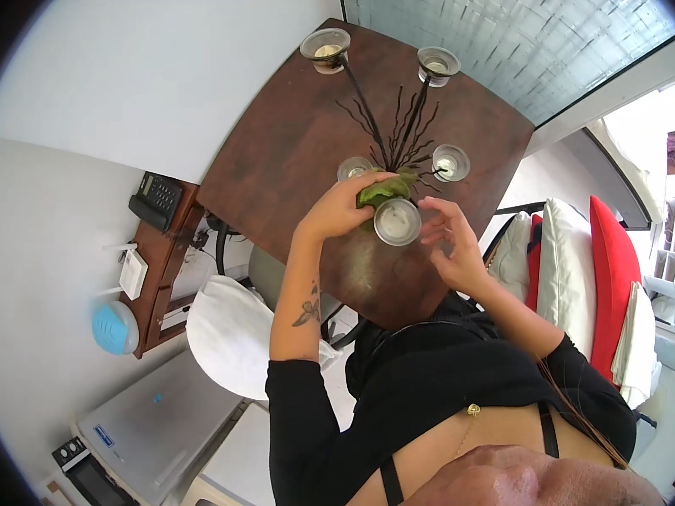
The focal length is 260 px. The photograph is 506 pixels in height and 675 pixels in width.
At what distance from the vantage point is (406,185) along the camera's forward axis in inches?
12.91

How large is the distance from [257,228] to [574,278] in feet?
2.684

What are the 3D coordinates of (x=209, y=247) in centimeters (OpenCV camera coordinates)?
(-64.8, -3.1, 120.3)

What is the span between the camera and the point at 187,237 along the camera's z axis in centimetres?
76.7

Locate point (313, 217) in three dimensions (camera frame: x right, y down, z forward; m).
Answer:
(-0.031, -0.047, 0.338)

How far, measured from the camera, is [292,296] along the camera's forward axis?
0.351 m

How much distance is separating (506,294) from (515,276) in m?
0.542

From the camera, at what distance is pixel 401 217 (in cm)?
35.1

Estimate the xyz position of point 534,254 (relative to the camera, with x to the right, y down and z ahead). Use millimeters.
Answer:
(609, 1, 635)

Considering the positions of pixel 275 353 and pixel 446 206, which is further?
pixel 275 353

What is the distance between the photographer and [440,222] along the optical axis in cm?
33.7

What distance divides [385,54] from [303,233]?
0.631 meters

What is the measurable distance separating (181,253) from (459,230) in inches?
32.96

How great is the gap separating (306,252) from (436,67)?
0.332m

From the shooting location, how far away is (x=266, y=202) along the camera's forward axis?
0.638m

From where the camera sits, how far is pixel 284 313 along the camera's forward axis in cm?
35.4

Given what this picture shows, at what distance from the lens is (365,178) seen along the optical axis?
343 millimetres

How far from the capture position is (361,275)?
2.084 feet

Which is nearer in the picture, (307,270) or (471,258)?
(471,258)

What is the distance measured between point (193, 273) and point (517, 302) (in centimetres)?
136.3
